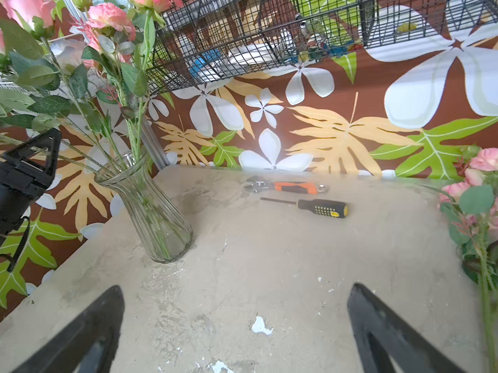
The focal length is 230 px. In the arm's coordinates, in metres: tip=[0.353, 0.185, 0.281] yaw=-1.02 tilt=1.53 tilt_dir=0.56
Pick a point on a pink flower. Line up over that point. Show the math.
Pink flower: at (492, 188)
Going straight down, the gripper lands: below the picture
Error right in the picture ≈ 0.303 m
Error up in the picture ≈ 0.206 m
Picture right, in the arm's axes = (cos(yaw), sin(yaw)) = (cos(-1.02), sin(-1.02)) = (0.523, -0.852)
Picture up, in the arm's axes = (-sin(yaw), cos(yaw)) = (0.852, 0.523)
Move = error right × picture right + error up × picture up = 0.303 × (0.523, -0.852) + 0.206 × (0.852, 0.523) = (0.334, -0.150) m
New position = tip + move = (0.353, 0.185) + (0.334, -0.150) = (0.687, 0.035) m
Length of the move = √(0.334² + (-0.150)²) = 0.366 m
Lined up before moving (within 0.02 m)? 0.366 ≥ 0.02, so no
